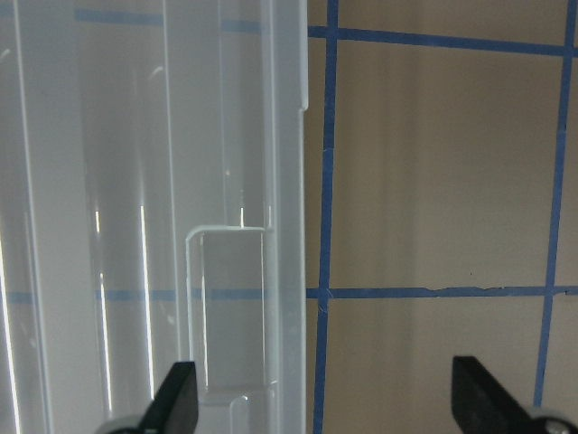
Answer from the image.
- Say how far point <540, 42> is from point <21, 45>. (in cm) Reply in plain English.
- In the real scene, point <540, 42> and point <21, 45> are separated by 46.1 centimeters, point to point.
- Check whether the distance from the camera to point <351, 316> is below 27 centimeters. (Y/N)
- N
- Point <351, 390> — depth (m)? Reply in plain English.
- Point <351, 390> is at a depth of 0.415 meters.
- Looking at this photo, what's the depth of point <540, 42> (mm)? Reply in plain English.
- Relative to the camera, point <540, 42> sits at a depth of 396 millimeters.
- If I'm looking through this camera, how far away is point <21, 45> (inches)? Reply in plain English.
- The camera is separated from point <21, 45> by 13.4 inches.
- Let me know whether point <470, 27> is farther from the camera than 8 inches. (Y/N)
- Y
